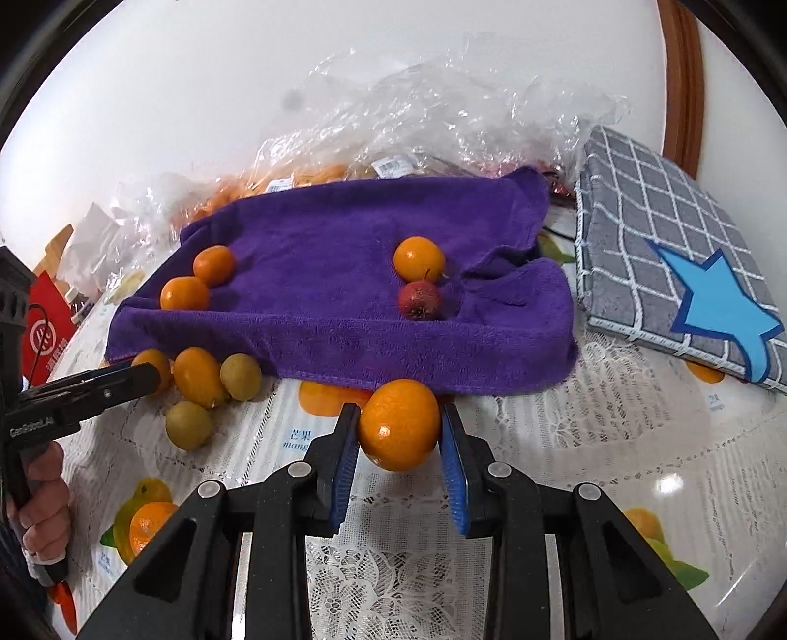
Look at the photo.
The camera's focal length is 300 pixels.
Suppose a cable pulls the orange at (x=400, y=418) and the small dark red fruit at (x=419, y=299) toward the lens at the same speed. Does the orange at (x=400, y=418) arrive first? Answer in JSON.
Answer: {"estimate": "yes"}
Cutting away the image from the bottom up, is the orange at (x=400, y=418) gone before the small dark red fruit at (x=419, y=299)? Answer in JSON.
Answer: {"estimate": "yes"}
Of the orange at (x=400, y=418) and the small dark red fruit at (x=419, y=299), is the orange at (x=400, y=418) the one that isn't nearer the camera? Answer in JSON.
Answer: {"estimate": "no"}
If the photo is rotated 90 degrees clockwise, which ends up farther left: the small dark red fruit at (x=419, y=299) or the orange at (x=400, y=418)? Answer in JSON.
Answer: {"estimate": "the orange"}
